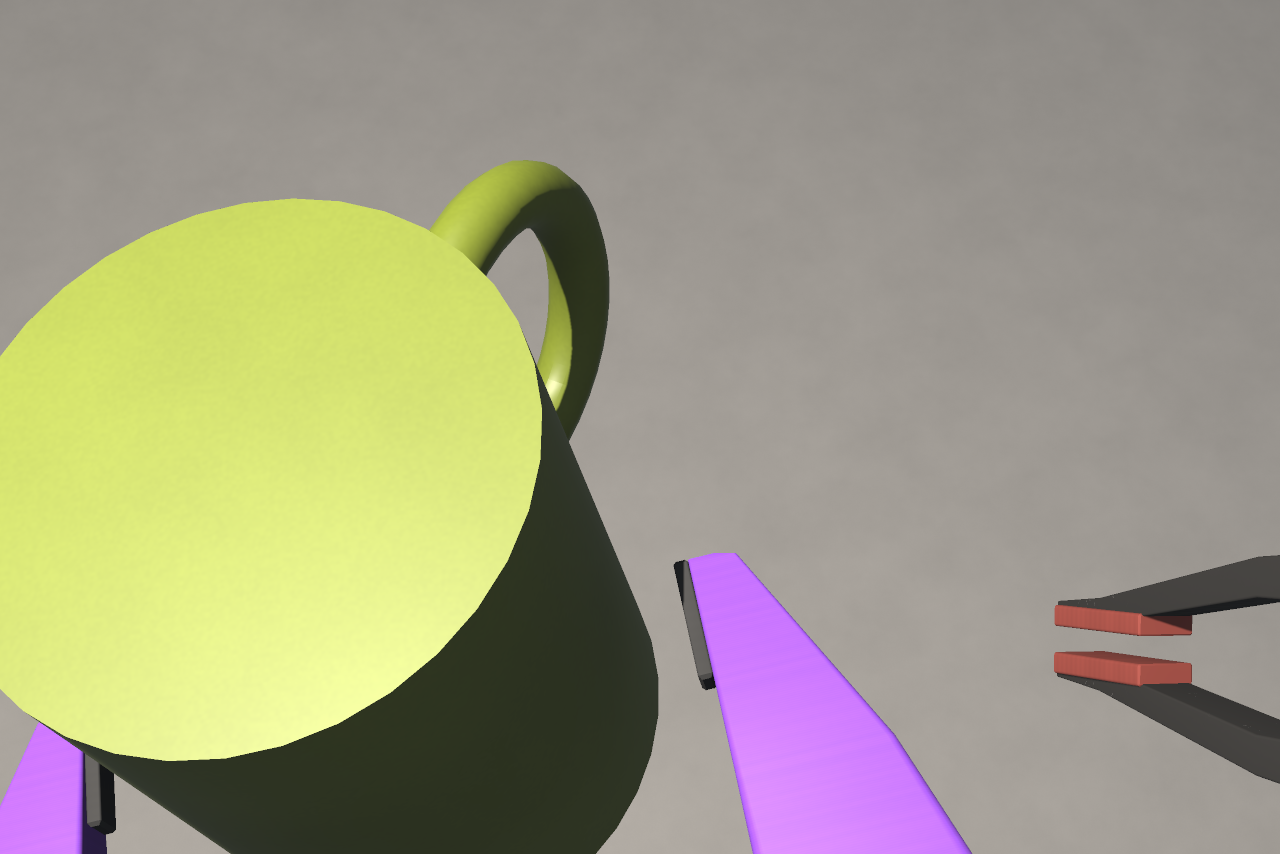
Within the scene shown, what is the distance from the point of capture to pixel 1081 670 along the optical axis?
19.30 inches

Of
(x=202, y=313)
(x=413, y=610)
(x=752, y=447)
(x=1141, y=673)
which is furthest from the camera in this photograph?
(x=752, y=447)

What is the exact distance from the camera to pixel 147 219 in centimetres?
159.0

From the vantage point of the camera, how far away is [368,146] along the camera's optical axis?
1.63 m

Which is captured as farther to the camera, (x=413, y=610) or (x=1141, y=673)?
(x=1141, y=673)

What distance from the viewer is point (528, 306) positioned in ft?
5.07

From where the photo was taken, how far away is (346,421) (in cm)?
20.3

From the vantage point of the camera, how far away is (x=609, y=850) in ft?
4.33

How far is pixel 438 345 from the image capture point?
0.675ft

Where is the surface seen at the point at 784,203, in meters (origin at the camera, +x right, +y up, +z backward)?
(0.134, 0.207, -1.594)

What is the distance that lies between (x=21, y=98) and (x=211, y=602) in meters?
1.59

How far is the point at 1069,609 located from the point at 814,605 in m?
0.92

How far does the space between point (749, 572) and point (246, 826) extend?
0.07 m

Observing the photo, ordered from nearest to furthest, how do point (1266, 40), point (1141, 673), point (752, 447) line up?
point (1141, 673) → point (752, 447) → point (1266, 40)

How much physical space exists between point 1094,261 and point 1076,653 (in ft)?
3.69

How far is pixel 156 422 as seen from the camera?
20.7cm

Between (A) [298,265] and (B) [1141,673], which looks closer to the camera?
(A) [298,265]

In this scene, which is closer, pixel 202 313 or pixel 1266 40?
pixel 202 313

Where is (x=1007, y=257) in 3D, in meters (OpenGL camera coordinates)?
(0.334, 0.154, -1.565)

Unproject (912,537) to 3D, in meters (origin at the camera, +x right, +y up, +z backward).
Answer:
(0.228, -0.092, -1.439)

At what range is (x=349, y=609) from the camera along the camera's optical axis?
191mm

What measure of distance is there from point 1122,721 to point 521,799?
1.22 metres
